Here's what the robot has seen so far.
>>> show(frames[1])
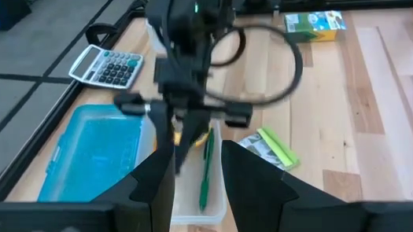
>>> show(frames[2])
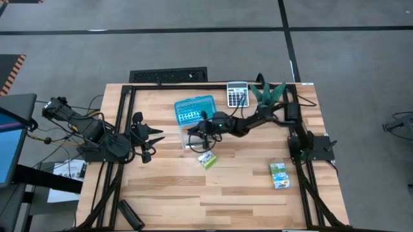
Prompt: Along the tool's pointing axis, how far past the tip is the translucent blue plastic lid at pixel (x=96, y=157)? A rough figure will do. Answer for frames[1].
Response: 30 cm

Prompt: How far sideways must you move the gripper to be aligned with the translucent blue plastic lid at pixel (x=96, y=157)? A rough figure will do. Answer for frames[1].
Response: 15 cm to the left

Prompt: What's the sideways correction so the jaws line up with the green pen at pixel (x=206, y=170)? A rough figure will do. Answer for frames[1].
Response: 4 cm to the right

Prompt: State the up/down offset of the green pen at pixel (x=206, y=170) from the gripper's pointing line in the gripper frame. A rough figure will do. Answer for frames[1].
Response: 17 cm down

